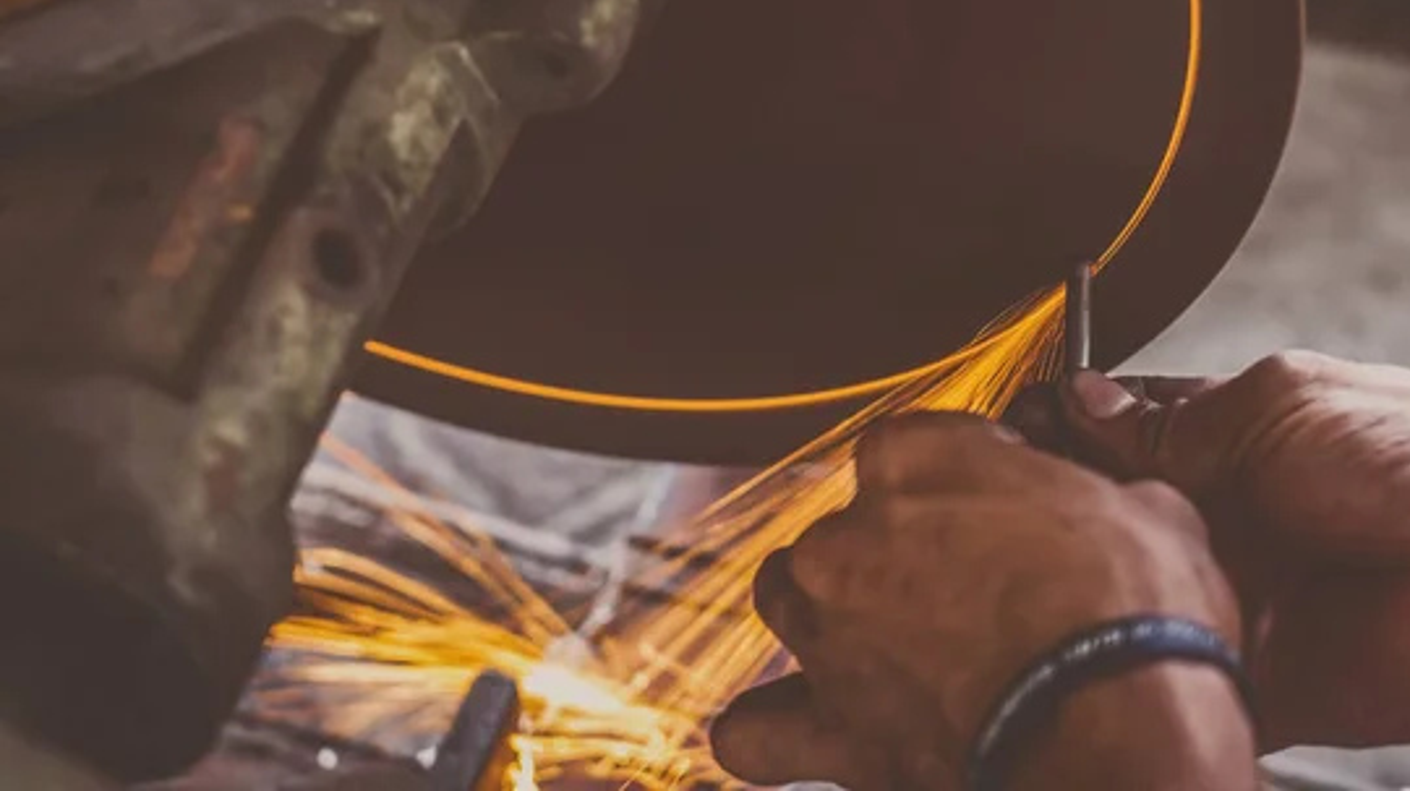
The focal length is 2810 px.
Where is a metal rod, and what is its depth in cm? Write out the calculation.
Location: (1079, 319)
Opposite edges: (1069, 377), (1082, 262)
Size in pixels = √((1082 - 1069)² + (377 - 262)²) = 116 px
Real size ≈ 2.7 cm
Depth = focal length · real size / size in pixels = 2810 · 2.7 / 116 = 65.4 cm
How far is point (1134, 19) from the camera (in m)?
0.644
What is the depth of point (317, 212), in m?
0.520
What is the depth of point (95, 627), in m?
0.488
